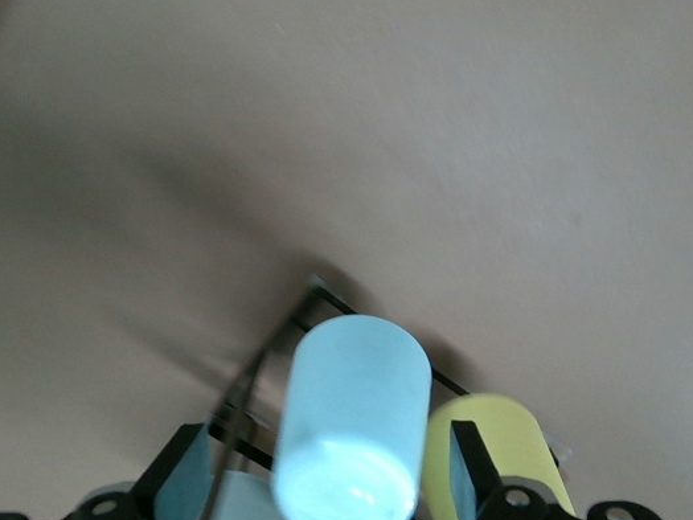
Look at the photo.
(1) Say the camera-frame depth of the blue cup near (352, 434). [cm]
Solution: Looking through the camera, the blue cup near (352, 434) is about 19.9 centimetres away.
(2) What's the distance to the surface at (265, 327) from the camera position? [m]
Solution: The camera sees the surface at (265, 327) at a depth of 0.357 metres.
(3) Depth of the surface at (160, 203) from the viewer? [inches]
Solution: The depth of the surface at (160, 203) is 13.1 inches.
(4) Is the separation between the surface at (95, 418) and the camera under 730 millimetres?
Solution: yes
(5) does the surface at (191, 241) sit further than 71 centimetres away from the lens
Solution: no
